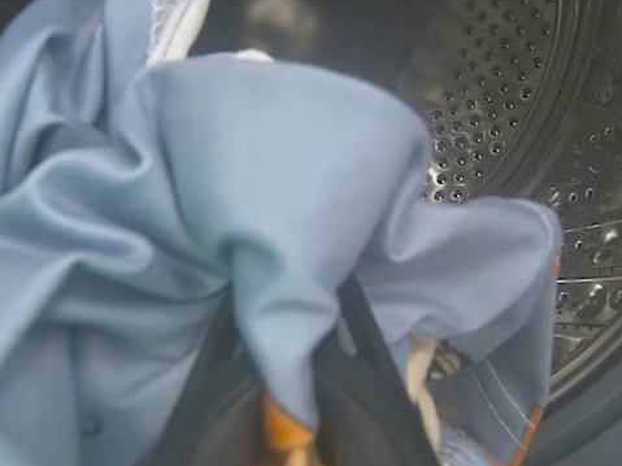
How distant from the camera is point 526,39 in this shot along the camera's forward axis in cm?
49.6

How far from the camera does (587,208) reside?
464 millimetres

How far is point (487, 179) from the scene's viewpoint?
54.8cm

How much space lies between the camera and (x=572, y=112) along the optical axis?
51.1 cm

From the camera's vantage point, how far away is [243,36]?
465mm
